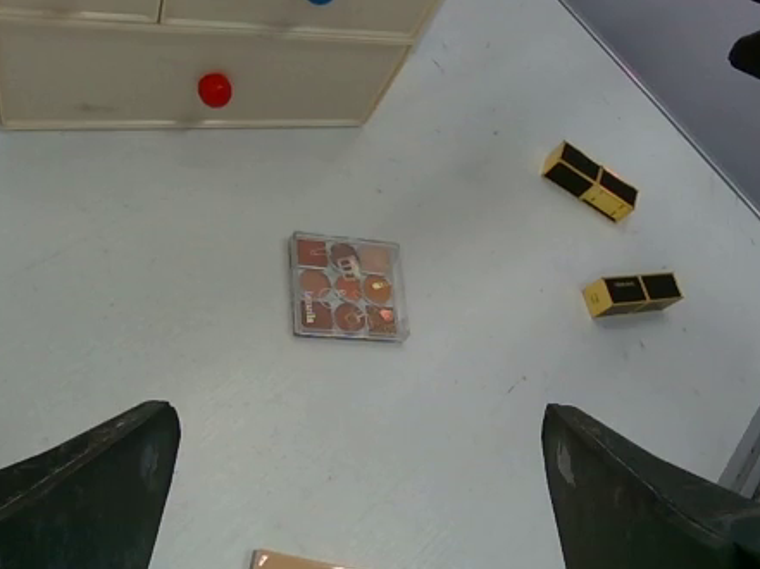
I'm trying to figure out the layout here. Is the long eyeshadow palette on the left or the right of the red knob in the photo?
right
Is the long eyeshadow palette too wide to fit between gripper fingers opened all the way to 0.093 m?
no
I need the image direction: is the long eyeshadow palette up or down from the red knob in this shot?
down
